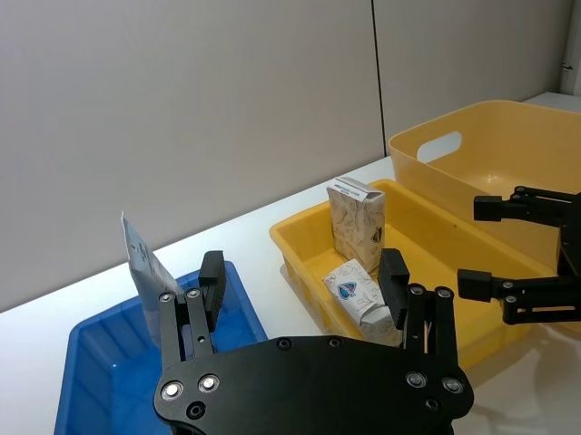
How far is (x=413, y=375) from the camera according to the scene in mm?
111

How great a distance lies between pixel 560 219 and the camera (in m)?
0.21

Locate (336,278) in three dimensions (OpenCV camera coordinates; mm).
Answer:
(34, 44, 264)

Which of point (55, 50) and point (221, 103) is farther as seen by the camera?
point (221, 103)

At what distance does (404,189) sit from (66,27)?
1.272 ft

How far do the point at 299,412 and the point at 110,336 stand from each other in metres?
0.28

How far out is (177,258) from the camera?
47.5 centimetres

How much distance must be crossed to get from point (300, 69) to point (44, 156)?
333mm

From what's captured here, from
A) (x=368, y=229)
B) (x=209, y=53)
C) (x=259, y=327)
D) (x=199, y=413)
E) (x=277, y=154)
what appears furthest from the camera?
(x=277, y=154)

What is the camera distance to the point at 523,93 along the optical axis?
0.73m

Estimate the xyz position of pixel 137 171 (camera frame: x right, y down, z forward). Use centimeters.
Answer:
(-19.4, -6.0, 45.4)

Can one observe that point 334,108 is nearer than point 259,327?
No

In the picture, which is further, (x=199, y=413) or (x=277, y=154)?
(x=277, y=154)

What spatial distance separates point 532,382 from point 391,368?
8.83 inches

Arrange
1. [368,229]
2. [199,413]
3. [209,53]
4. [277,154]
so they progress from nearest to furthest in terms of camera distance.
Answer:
[199,413] < [368,229] < [209,53] < [277,154]

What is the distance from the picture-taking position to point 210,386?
0.11m

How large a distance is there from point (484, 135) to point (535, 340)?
0.940ft

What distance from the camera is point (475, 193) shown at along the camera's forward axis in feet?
1.02

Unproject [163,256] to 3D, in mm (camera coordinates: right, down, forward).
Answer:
(-171, 51, 484)

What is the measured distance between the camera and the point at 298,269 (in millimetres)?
321

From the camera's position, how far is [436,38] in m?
0.56

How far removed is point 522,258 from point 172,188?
407 millimetres

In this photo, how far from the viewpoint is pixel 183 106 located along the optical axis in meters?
0.44
